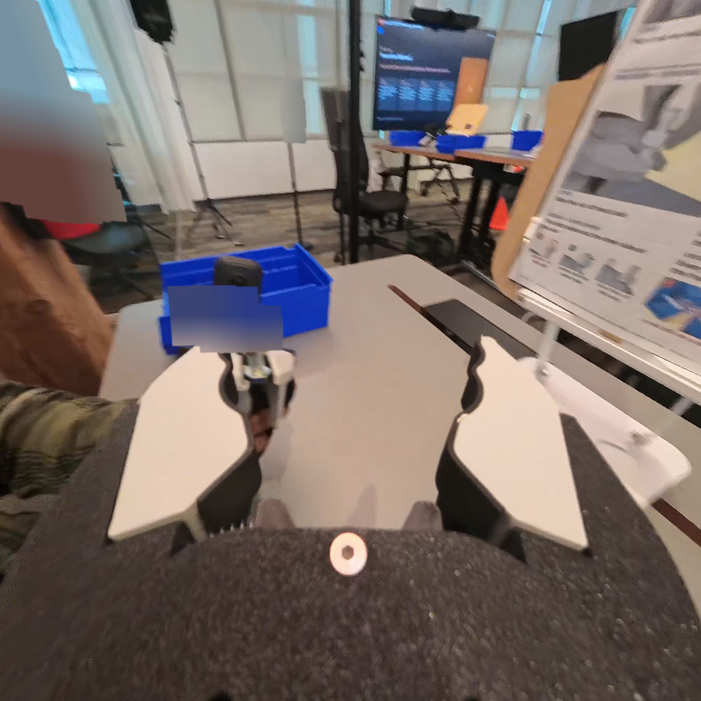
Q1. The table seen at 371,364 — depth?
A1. roughly 0.50 metres

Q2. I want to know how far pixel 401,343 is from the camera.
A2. roughly 0.55 metres

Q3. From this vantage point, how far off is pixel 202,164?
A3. roughly 4.20 metres

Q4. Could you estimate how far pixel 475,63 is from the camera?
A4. roughly 3.72 metres

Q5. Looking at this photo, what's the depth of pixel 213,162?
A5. roughly 4.24 metres

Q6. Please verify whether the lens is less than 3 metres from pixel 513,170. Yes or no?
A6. yes

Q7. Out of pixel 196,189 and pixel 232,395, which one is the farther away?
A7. pixel 196,189

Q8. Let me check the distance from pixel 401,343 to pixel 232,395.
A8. roughly 0.47 metres

